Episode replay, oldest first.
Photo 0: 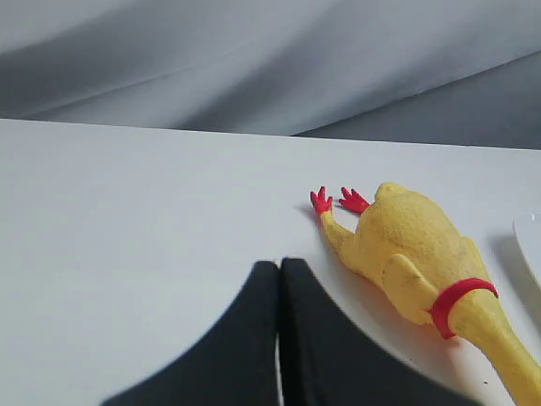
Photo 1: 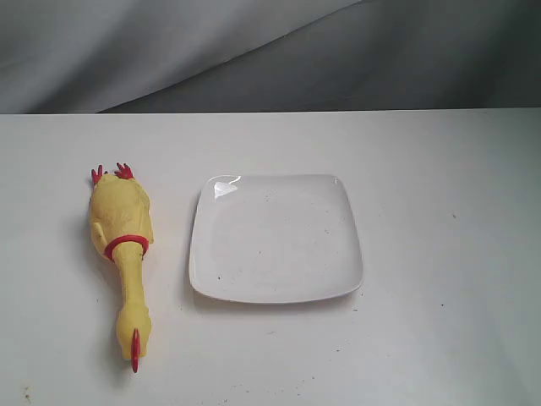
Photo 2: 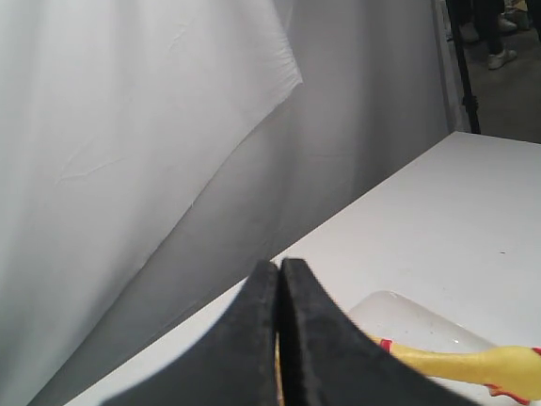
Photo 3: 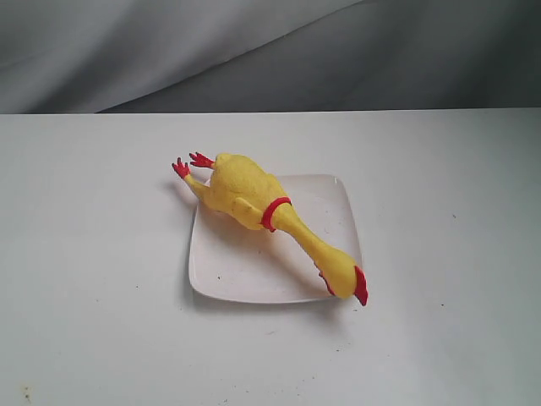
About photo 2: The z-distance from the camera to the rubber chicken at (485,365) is 0.378 meters.
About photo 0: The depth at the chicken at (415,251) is 0.337 meters.
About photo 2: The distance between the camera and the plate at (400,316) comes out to 0.586 meters.
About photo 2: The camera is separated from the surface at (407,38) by 1.060 meters.
